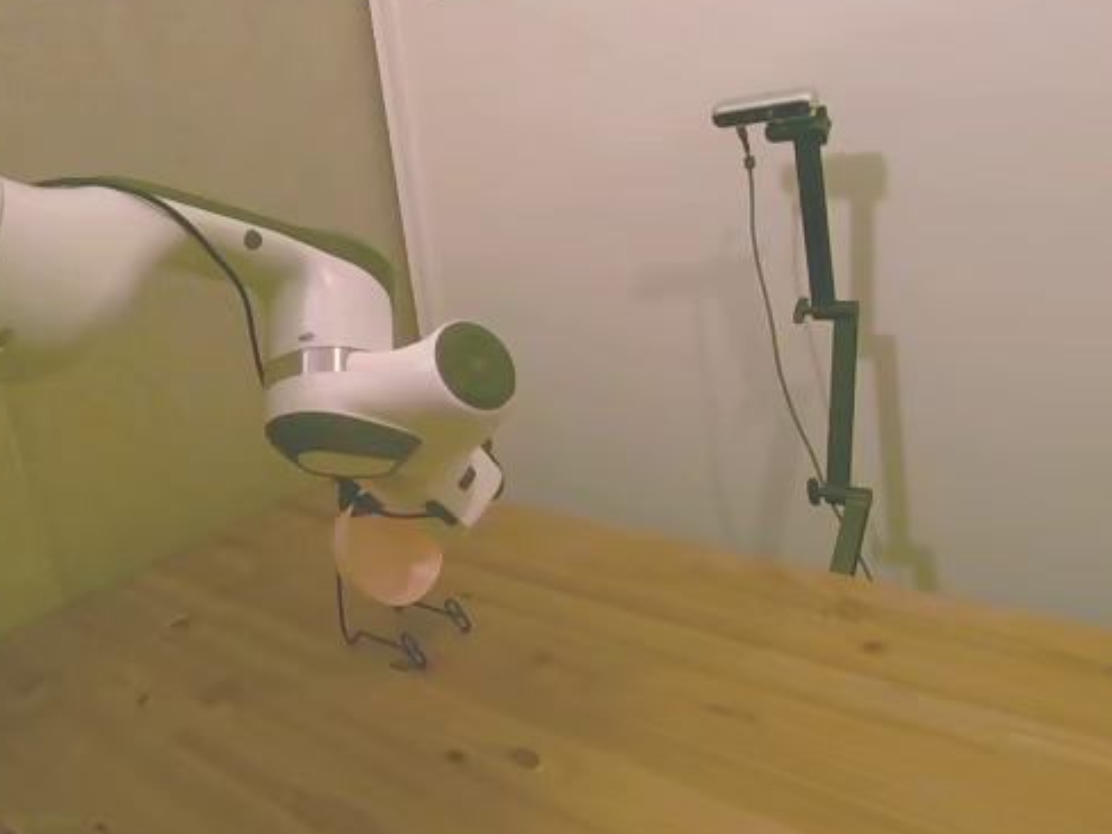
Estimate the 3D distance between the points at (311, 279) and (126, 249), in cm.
15.7
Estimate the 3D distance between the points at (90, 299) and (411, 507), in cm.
38.9
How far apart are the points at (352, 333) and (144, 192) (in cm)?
16.5
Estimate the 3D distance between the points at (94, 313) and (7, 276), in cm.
4.9
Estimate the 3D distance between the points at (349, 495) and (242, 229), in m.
0.345
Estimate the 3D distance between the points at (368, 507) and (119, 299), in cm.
41.6
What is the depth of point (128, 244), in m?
0.510
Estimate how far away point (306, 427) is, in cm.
60.6
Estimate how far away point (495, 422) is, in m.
0.643
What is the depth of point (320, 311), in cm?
63.3
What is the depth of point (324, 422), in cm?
60.5
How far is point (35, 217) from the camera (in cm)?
46.1
